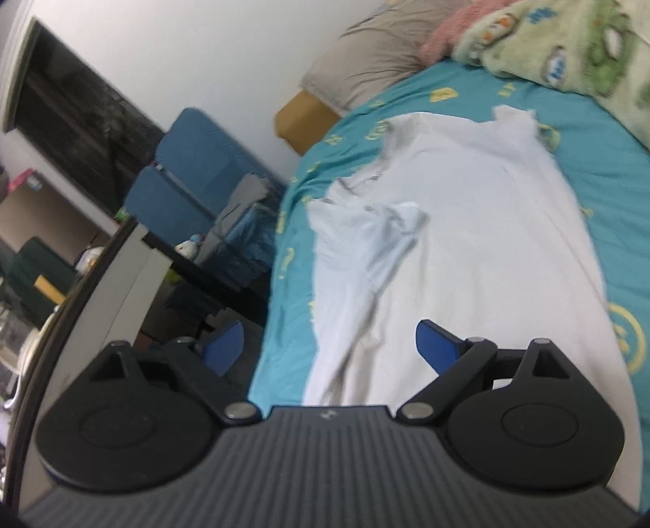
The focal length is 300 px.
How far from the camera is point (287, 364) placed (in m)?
0.447

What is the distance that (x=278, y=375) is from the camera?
446 mm

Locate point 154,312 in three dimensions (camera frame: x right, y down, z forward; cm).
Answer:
(-93.7, 31.1, 139.5)

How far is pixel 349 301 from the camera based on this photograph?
0.406 meters

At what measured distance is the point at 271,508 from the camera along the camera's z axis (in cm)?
3.2

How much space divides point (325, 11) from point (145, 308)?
1.258 meters

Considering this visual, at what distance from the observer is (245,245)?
3.851ft

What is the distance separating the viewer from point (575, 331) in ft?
0.598

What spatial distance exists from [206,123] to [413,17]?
3.330ft

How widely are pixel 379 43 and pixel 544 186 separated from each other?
0.869 meters

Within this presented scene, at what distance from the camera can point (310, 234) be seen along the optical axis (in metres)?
0.661

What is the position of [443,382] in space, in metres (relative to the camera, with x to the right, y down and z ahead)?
(0.028, 0.032, 0.067)

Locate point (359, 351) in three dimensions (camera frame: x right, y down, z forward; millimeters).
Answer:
(34, 116, 348)

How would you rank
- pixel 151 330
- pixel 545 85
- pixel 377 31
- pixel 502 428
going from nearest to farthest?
pixel 502 428 → pixel 545 85 → pixel 377 31 → pixel 151 330

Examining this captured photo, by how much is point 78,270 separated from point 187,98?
91.6 centimetres

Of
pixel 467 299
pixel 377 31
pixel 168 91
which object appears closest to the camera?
pixel 467 299

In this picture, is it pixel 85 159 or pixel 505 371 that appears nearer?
pixel 505 371

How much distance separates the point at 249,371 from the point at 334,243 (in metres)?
1.026

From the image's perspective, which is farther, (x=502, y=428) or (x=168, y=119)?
(x=168, y=119)

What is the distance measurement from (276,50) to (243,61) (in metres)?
0.154

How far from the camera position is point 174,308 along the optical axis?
1368mm

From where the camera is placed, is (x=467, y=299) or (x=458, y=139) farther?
(x=458, y=139)

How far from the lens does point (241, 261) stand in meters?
1.217
